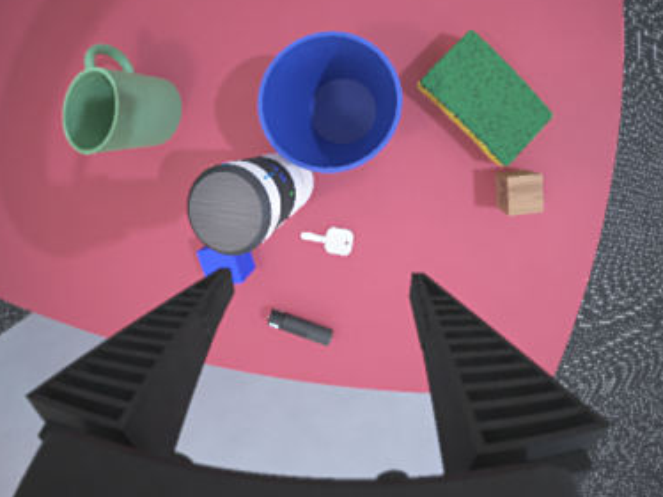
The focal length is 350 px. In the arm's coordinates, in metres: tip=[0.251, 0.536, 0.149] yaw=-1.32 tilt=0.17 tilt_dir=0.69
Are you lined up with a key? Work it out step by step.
Key: pixel (334, 240)
Where the gripper would land: (355, 193)
Gap right in the image ≈ -0.020 m
Gap up in the image ≈ -0.045 m
Image right, in the arm's axes = (cos(yaw), sin(yaw)) = (cos(-1.32), sin(-1.32)) = (0.248, -0.969)
Image up, in the arm's axes = (-sin(yaw), cos(yaw)) = (0.969, 0.248)
Move = gap right * image right + gap up * image up = -0.020 * (0.248, -0.969) + (-0.045) * (0.969, 0.248) = (-0.049, 0.008) m
Target = tip + move = (0.251, 0.536) + (-0.049, 0.008) = (0.202, 0.544) m
Length of the move = sqrt((-0.049)^2 + 0.008^2) = 0.050 m
Lined up (within 0.02 m)? 0.050 >= 0.02, so no
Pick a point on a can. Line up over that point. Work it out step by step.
Can: pixel (245, 201)
Where the gripper would land: (355, 193)
Gap right in the image ≈ -0.052 m
Gap up in the image ≈ 0.015 m (as if seen from straight overhead; perspective puts the point's pixel below the landing spot)
Image right, in the arm's axes = (cos(yaw), sin(yaw)) = (cos(-1.32), sin(-1.32)) = (0.248, -0.969)
Image up, in the arm's axes = (-sin(yaw), cos(yaw)) = (0.969, 0.248)
Move = gap right * image right + gap up * image up = -0.052 * (0.248, -0.969) + 0.015 * (0.969, 0.248) = (0.002, 0.054) m
Target = tip + move = (0.251, 0.536) + (0.002, 0.054) = (0.253, 0.590) m
Length of the move = sqrt(0.002^2 + 0.054^2) = 0.054 m
Lined up before moving (within 0.02 m)? 0.054 >= 0.02, so no
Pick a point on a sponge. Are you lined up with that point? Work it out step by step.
Sponge: pixel (486, 98)
Where the gripper would land: (355, 193)
Gap right in the image ≈ 0.103 m
Gap up in the image ≈ 0.087 m
Image right, in the arm's axes = (cos(yaw), sin(yaw)) = (cos(-1.32), sin(-1.32)) = (0.248, -0.969)
Image up, in the arm's axes = (-sin(yaw), cos(yaw)) = (0.969, 0.248)
Move = gap right * image right + gap up * image up = 0.103 * (0.248, -0.969) + 0.087 * (0.969, 0.248) = (0.110, -0.078) m
Target = tip + move = (0.251, 0.536) + (0.110, -0.078) = (0.361, 0.458) m
Length of the move = sqrt(0.110^2 + (-0.078)^2) = 0.135 m
Lined up (within 0.02 m)? 0.135 >= 0.02, so no
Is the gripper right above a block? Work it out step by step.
Block: pixel (238, 263)
Where the gripper would land: (355, 193)
Gap right in the image ≈ -0.102 m
Gap up in the image ≈ -0.061 m
Image right, in the arm's axes = (cos(yaw), sin(yaw)) = (cos(-1.32), sin(-1.32)) = (0.248, -0.969)
Image up, in the arm's axes = (-sin(yaw), cos(yaw)) = (0.969, 0.248)
Move = gap right * image right + gap up * image up = -0.102 * (0.248, -0.969) + (-0.061) * (0.969, 0.248) = (-0.084, 0.084) m
Target = tip + move = (0.251, 0.536) + (-0.084, 0.084) = (0.167, 0.620) m
Length of the move = sqrt((-0.084)^2 + 0.084^2) = 0.119 m
Lined up (within 0.02 m)? 0.119 >= 0.02, so no
